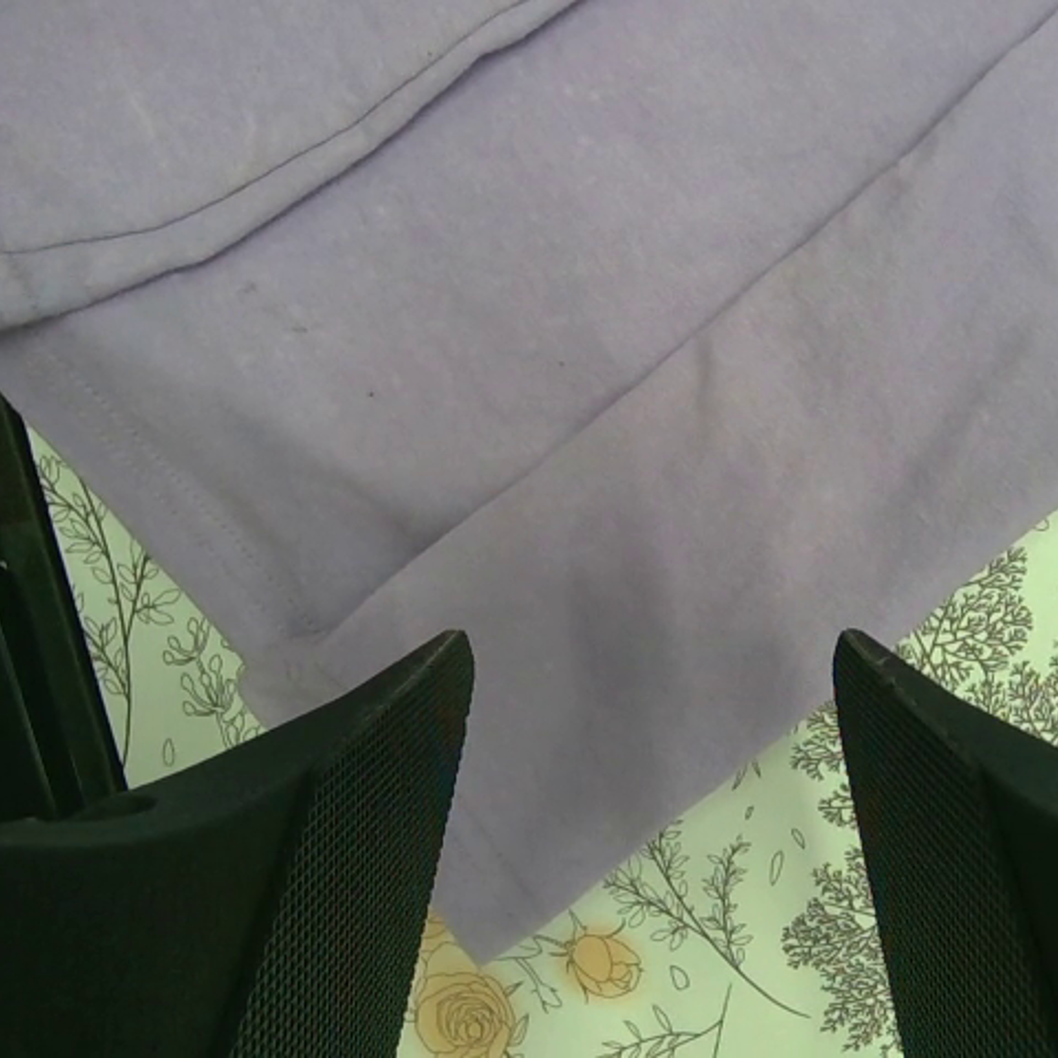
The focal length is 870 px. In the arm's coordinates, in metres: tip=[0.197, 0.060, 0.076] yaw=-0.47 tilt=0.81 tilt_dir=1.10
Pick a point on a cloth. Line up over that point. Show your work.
Cloth: at (556, 386)
Going straight down, the gripper lands at: (652, 599)
Offset right in the picture ≈ -0.024 m
Offset up in the picture ≈ 0.053 m
Picture right, in the arm's axes = (cos(yaw), sin(yaw)) = (cos(-0.47), sin(-0.47)) = (0.892, -0.453)
Picture up, in the arm's axes = (-sin(yaw), cos(yaw)) = (0.453, 0.892)
Move = offset right × picture right + offset up × picture up = -0.024 × (0.892, -0.453) + 0.053 × (0.453, 0.892) = (0.003, 0.058) m
New position = tip + move = (0.197, 0.060) + (0.003, 0.058) = (0.200, 0.118) m
Distance to move = √(0.003² + 0.058²) = 0.058 m
Lined up already (within 0.02 m)? 0.058 ≥ 0.02, so no
